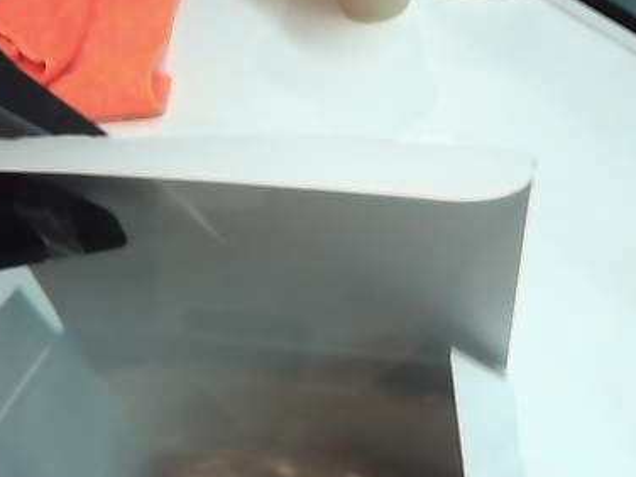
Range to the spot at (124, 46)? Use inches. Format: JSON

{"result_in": 22.2}

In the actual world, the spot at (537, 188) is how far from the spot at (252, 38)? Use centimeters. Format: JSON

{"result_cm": 24.4}

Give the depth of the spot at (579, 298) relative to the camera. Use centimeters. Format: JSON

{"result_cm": 39.4}

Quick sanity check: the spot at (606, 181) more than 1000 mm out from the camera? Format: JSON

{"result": false}

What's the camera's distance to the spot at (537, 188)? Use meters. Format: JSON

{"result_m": 0.445}

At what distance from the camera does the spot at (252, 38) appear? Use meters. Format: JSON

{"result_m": 0.569}

